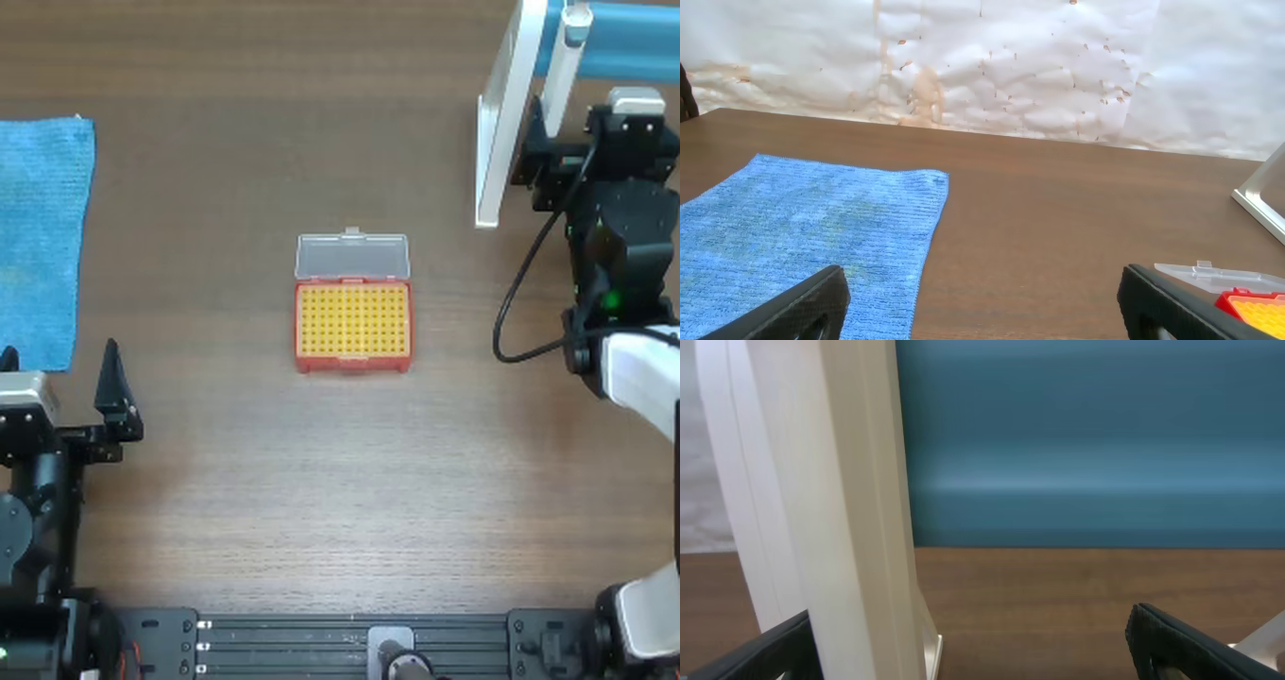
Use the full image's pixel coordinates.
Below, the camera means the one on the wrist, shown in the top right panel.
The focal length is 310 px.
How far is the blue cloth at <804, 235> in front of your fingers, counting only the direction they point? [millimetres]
184 mm
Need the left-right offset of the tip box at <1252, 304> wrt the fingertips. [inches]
8.1 in to the right
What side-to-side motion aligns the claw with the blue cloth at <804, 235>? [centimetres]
20.1 cm to the left
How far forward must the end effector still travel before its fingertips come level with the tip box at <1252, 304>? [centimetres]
10.7 cm
